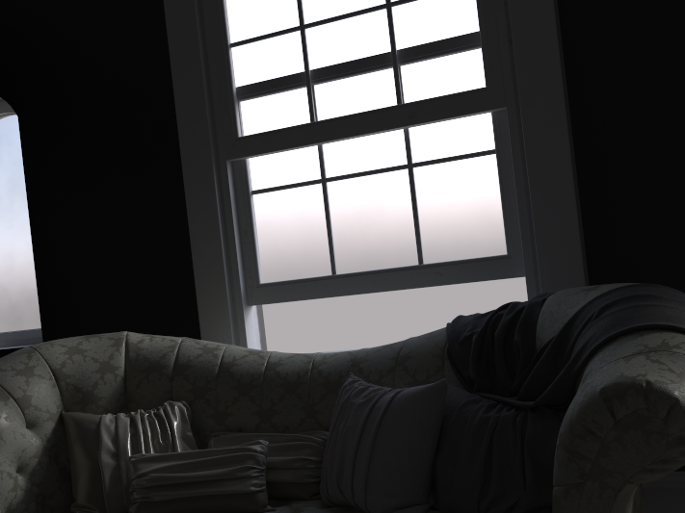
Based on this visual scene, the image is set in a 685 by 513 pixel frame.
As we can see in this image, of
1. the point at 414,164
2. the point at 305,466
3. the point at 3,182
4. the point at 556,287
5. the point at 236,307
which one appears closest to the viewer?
the point at 305,466

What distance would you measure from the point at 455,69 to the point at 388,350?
1279mm

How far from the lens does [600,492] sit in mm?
2006

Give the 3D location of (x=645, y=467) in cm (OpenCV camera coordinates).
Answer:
(69, 48, 197)

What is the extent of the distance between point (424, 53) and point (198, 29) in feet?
3.77

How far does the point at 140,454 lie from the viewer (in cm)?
319

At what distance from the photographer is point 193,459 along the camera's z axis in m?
3.12

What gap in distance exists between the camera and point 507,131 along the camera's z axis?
3.71 metres

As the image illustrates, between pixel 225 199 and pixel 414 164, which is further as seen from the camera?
pixel 225 199

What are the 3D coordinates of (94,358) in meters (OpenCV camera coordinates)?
(-1.05, 0.43, 3.58)

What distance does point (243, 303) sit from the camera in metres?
4.15

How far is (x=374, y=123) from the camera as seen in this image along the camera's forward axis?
12.7ft

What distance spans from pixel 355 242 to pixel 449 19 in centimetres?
107

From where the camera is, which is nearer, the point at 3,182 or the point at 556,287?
the point at 556,287

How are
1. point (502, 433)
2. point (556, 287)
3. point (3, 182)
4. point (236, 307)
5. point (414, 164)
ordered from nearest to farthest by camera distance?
point (502, 433)
point (556, 287)
point (414, 164)
point (236, 307)
point (3, 182)

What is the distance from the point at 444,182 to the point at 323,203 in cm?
59

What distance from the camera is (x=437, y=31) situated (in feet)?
12.4

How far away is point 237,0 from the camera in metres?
4.16

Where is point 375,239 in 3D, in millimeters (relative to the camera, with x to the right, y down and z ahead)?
(150, -79, 3965)

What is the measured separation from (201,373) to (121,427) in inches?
16.4

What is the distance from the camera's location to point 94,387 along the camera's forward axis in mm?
3515

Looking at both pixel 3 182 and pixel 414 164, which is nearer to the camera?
pixel 414 164

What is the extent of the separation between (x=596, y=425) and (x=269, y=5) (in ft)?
9.16
